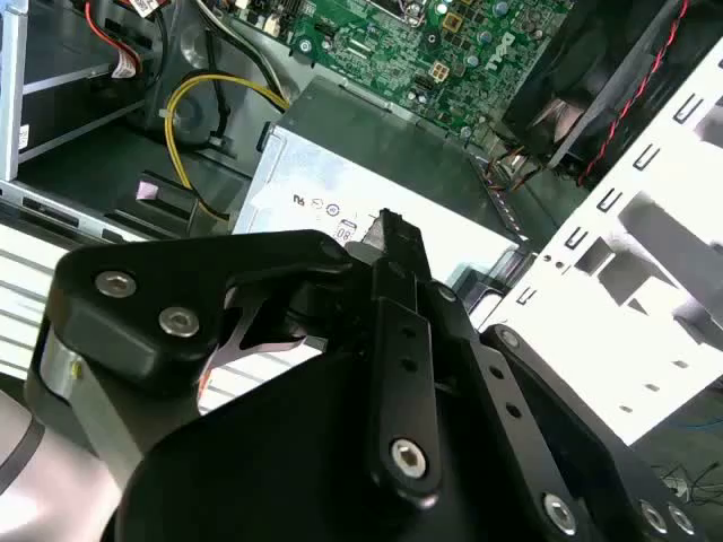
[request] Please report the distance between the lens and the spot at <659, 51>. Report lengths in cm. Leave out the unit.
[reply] 17.4
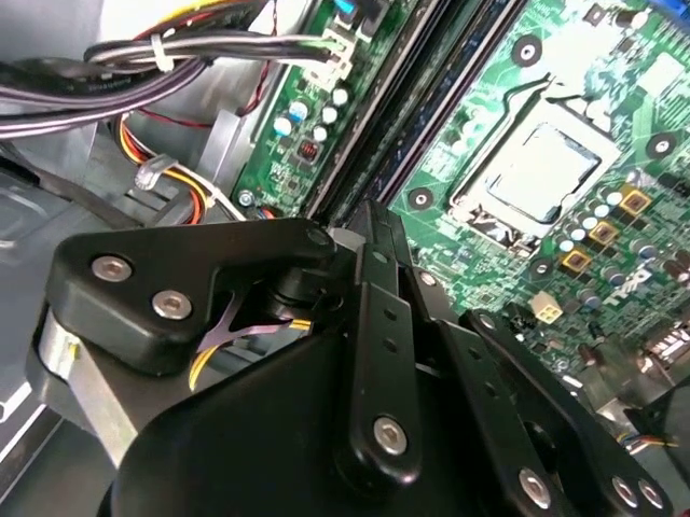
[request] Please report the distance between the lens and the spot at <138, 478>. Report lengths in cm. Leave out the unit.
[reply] 5.1
